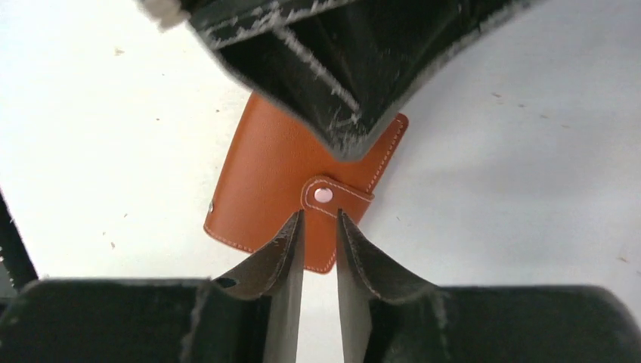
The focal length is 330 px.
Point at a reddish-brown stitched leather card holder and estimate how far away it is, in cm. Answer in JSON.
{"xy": [283, 177], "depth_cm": 16.9}
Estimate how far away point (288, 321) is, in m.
0.08
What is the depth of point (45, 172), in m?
0.18
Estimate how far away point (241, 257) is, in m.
0.21
